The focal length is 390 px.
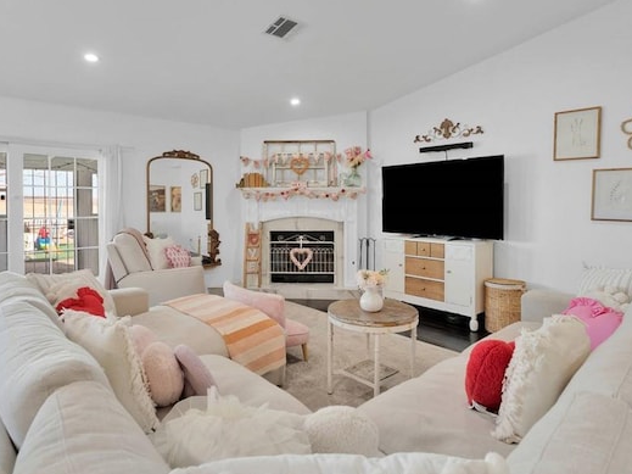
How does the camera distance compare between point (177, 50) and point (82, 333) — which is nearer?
point (82, 333)

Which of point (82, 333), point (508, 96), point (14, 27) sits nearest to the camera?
point (82, 333)

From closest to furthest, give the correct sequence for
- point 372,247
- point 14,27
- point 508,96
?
1. point 14,27
2. point 508,96
3. point 372,247

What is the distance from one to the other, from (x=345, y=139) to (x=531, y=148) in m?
2.42

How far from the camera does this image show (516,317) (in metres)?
3.93

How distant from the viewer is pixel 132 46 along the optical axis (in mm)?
3210

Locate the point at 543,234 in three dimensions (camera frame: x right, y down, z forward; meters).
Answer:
(2.24, -0.03, 3.99)

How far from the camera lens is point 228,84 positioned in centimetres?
424

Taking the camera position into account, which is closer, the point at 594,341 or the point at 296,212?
the point at 594,341

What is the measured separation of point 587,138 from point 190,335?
12.4 feet

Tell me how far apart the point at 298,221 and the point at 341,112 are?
5.46 ft

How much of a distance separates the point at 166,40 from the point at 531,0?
9.80 ft

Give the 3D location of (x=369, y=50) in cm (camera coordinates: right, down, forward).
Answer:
(50, -176, 374)

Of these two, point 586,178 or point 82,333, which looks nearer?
point 82,333

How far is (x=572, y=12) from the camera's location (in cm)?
356

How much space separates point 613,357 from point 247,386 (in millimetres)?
1400

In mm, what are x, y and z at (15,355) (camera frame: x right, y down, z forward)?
(-830, 325, 1047)

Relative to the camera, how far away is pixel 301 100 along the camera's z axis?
4.94 meters

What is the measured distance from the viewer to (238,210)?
6108 millimetres

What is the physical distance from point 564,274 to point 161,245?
4178mm

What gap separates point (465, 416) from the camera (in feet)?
5.18

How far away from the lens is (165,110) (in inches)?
193

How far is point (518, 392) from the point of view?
1.39 meters
